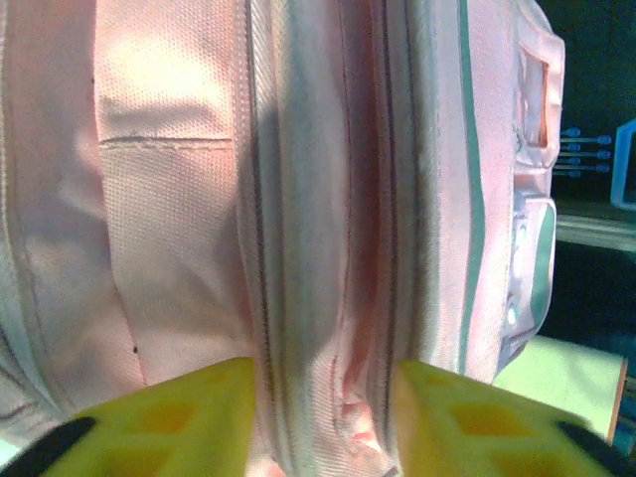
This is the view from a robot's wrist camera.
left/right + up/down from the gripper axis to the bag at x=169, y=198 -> left 34 millimetres and up 42 millimetres
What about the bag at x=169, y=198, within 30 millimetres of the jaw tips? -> no
